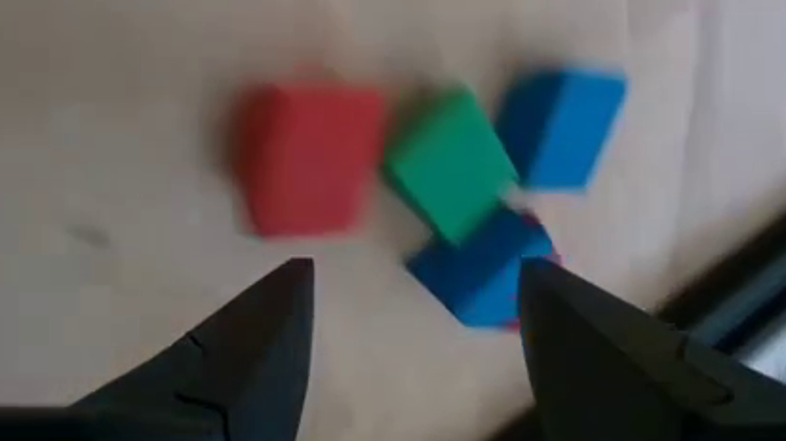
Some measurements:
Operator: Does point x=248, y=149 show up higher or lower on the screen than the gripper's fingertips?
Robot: higher
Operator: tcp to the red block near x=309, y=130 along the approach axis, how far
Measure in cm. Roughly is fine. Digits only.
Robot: 4
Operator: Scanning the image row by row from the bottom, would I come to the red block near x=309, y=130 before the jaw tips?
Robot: no
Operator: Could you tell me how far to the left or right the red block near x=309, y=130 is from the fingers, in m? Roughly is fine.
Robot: left by 0.02
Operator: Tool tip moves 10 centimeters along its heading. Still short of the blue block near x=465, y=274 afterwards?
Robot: no
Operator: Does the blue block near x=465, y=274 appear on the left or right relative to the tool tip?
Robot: right
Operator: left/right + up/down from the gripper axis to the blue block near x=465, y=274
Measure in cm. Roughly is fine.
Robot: right by 2 / down by 4
